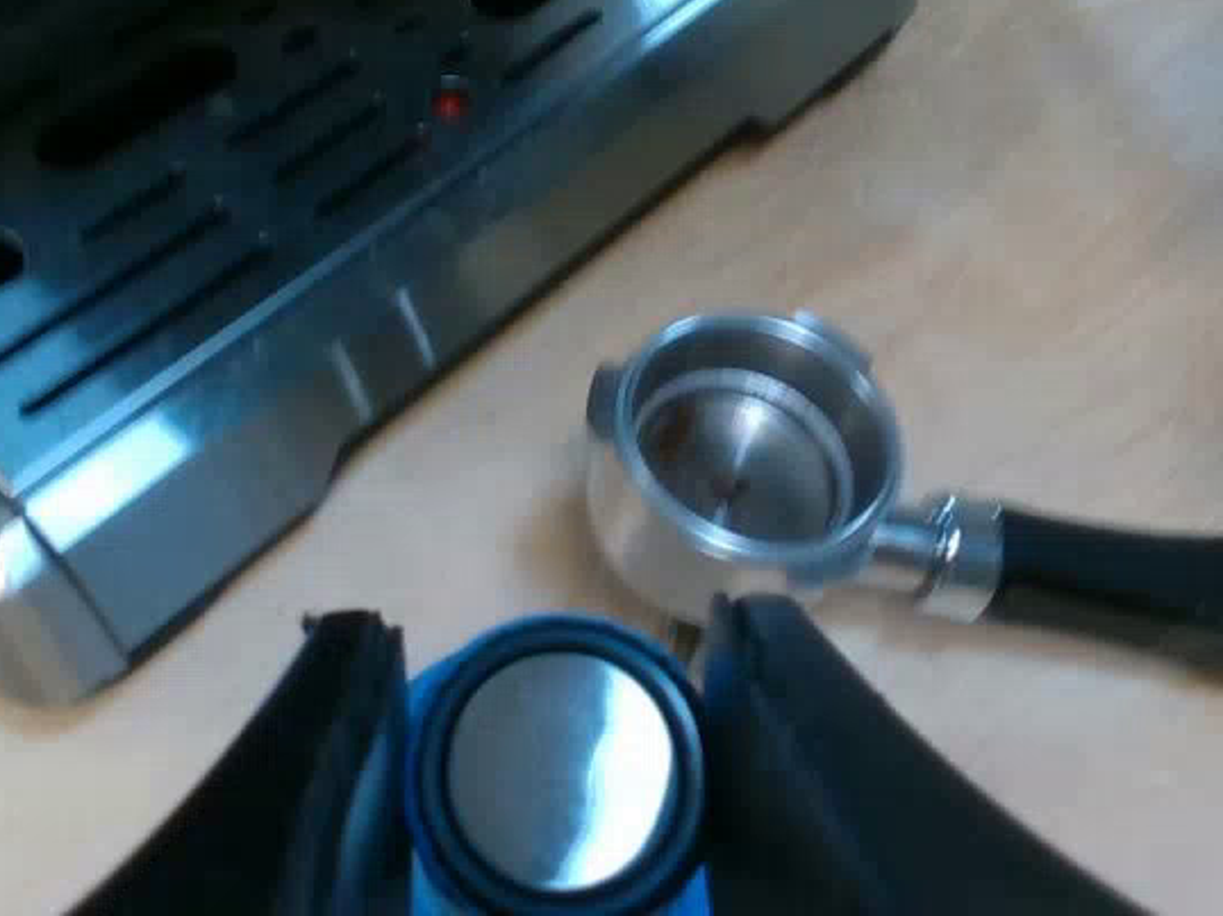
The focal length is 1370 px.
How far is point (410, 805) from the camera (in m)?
0.106
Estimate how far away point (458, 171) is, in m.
0.324
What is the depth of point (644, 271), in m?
0.380
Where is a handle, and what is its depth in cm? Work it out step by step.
Location: (1135, 587)
Opposite edges: (1104, 635), (1119, 531)
Size in pixels = sqrt((1119 - 1104)^2 + (635 - 531)^2) = 105 px
True size: about 2.3 cm
Distance from the camera = focal length * true size / size in pixels = 1370 * 2.3 / 105 = 30.0 cm
